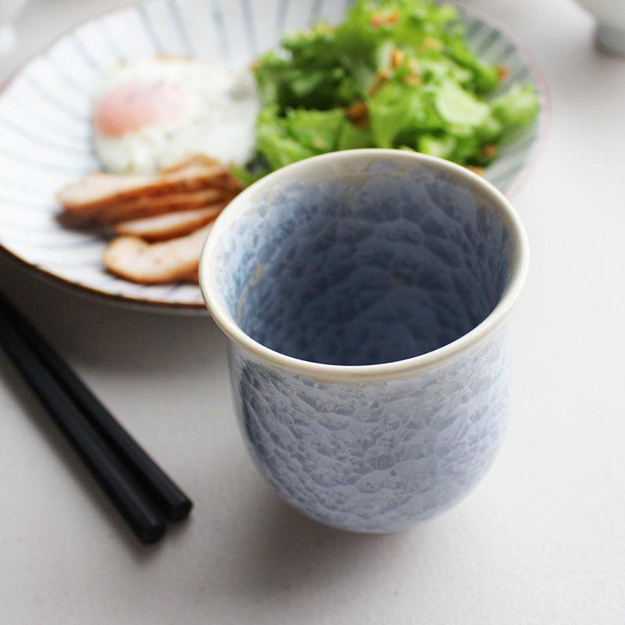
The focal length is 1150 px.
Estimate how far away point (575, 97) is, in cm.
47.1
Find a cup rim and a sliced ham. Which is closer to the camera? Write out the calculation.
Cup rim: pixel (379, 368), depth ≈ 24.7 cm
Sliced ham: pixel (144, 186), depth ≈ 43.5 cm
Comparison: 24.7 < 43.5
Closer to the camera: cup rim
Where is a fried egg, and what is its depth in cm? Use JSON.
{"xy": [173, 116], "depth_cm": 50.7}
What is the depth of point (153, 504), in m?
0.319
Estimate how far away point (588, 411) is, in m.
0.337
